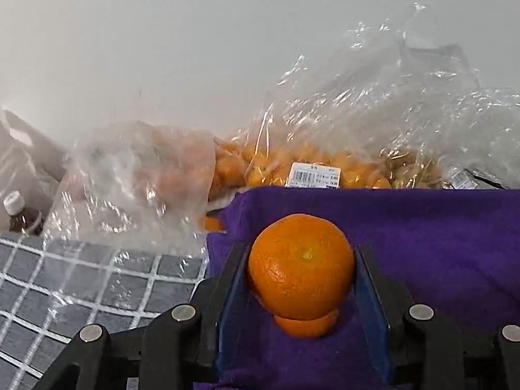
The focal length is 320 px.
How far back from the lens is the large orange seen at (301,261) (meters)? Roughly 0.099 m from the viewpoint.
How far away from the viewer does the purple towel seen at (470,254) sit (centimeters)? The camera is 26.9 cm from the purple towel seen at (470,254).
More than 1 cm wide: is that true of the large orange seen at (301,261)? Yes
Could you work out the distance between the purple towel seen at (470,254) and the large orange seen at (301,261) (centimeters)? I get 24.2 cm.
